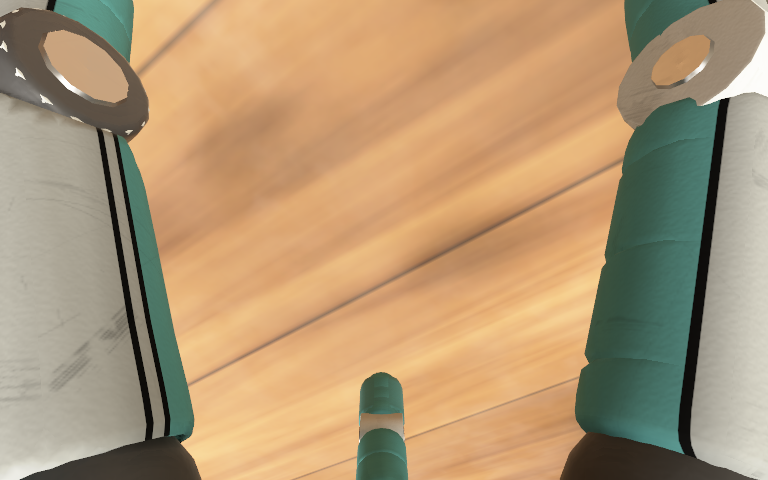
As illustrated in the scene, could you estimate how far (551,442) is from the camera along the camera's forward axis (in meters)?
0.348

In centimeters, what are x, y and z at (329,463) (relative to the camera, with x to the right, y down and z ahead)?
(-4.3, 17.5, 36.6)

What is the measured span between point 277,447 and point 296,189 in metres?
0.234

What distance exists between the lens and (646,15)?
68 mm

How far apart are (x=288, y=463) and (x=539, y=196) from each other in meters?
0.290

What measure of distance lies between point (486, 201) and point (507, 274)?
4.8 cm

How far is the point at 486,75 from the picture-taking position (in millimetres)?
171

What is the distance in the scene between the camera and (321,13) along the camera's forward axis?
15.7cm

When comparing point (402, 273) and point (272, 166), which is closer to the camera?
point (272, 166)

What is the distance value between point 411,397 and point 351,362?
0.054m

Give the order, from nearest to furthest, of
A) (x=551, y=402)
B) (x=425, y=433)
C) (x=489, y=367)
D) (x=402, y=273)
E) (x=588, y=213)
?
(x=588, y=213) < (x=402, y=273) < (x=489, y=367) < (x=551, y=402) < (x=425, y=433)

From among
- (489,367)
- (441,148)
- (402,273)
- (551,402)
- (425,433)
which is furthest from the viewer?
(425,433)

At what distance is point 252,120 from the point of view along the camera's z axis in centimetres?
18.2

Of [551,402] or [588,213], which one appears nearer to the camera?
[588,213]

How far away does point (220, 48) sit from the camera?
164 millimetres

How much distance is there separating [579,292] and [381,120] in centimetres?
14.2

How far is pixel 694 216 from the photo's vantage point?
0.047 m

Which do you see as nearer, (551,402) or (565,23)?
(565,23)

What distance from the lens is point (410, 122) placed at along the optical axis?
18.3cm

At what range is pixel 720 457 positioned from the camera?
3.8 centimetres

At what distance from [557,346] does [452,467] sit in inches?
6.36

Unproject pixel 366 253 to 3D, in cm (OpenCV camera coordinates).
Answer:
(-0.8, 0.7, 22.6)

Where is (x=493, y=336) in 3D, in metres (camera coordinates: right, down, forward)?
(0.063, 0.055, 0.267)
